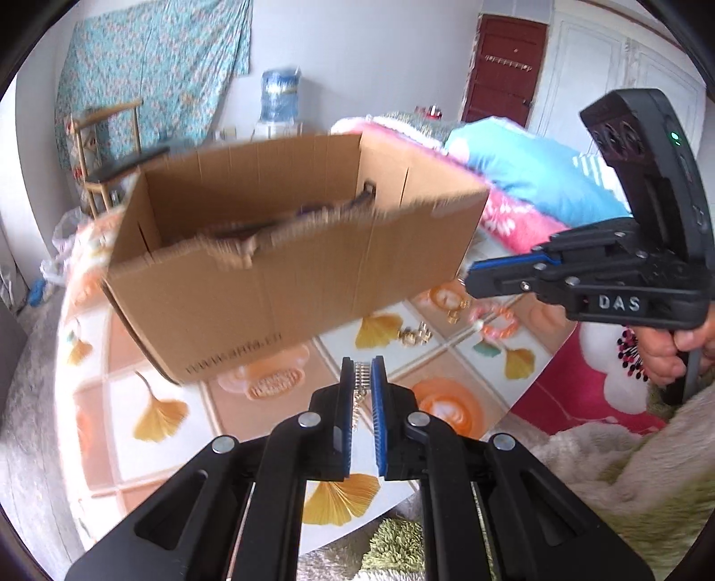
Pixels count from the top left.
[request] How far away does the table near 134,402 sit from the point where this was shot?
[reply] Approx. 14.3 cm
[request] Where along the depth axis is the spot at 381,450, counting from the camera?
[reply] Approx. 6.5 cm
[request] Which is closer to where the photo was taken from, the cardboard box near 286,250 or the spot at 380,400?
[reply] The spot at 380,400
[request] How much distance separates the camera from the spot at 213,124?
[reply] Approx. 127.4 cm
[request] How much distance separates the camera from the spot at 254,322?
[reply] Approx. 16.2 cm
